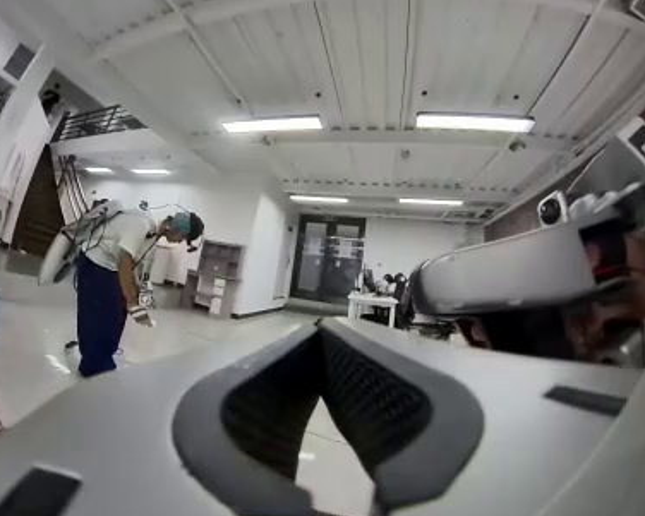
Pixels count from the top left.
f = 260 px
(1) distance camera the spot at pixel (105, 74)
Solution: Approx. 1609 millimetres.
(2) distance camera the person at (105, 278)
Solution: Approx. 1211 millimetres.
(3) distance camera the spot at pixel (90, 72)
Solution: Approx. 1506 millimetres.
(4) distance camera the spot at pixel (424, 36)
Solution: Approx. 1396 millimetres.
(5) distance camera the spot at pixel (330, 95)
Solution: Approx. 2158 millimetres.
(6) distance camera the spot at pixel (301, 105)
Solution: Approx. 2342 millimetres.
